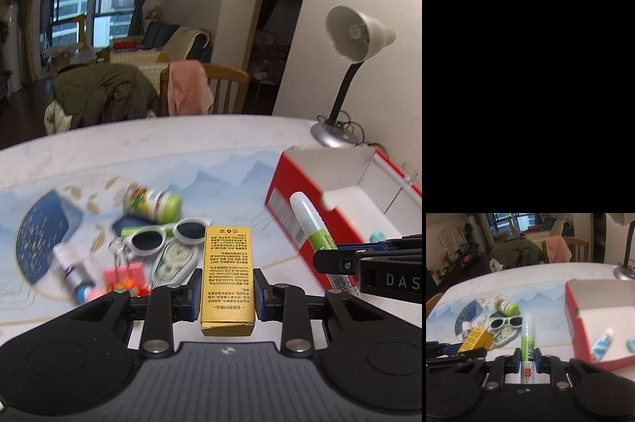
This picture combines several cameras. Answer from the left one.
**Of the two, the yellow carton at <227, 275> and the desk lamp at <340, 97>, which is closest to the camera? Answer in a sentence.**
The yellow carton is the nearer one.

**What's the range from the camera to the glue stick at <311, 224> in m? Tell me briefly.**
Somewhere near 0.183 meters.

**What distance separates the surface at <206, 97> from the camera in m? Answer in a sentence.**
The depth is 1.126 meters.

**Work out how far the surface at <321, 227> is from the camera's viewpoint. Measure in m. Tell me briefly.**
Roughly 0.178 meters.

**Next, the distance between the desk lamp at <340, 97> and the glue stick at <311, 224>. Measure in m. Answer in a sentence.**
I get 0.623 meters.

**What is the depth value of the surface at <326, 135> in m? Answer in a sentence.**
That's 0.619 meters.

